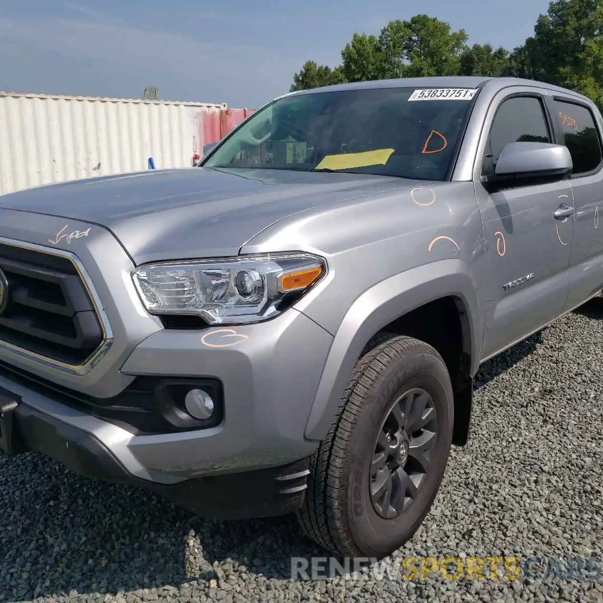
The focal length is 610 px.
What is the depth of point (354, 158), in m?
2.959
